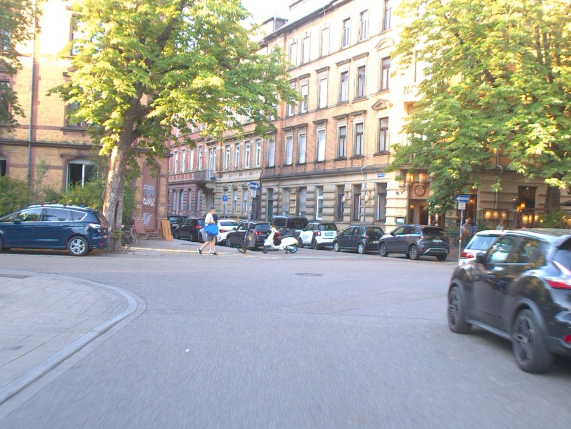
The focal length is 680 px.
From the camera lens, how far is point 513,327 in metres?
8.04

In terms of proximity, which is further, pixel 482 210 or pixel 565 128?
pixel 482 210

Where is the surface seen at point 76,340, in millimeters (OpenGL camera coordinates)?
(-2488, -1429, -8017)

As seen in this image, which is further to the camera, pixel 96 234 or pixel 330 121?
pixel 330 121

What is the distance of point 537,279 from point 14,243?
64.4 ft

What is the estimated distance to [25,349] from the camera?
24.4ft

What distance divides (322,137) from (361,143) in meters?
4.92

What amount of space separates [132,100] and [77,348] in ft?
62.2

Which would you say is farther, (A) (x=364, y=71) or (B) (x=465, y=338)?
(A) (x=364, y=71)

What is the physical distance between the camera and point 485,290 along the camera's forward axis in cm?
896

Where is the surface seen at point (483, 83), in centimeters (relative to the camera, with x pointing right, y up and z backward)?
(916, 577, -3137)

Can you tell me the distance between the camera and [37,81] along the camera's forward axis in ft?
114

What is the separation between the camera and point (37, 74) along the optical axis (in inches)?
1367

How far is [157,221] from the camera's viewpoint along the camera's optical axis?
3713cm

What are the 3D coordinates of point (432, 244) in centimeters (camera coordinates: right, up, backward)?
(669, -130, -3083)

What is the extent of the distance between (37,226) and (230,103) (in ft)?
25.5

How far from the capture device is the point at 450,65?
29.8 meters

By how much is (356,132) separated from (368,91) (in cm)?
267

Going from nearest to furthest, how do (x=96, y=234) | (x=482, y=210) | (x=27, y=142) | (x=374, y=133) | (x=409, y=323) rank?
(x=409, y=323) → (x=96, y=234) → (x=27, y=142) → (x=482, y=210) → (x=374, y=133)

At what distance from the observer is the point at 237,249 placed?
31820 mm

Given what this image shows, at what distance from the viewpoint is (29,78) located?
34802 millimetres

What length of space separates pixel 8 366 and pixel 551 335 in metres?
5.51

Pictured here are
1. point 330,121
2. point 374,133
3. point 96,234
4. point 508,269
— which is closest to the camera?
point 508,269
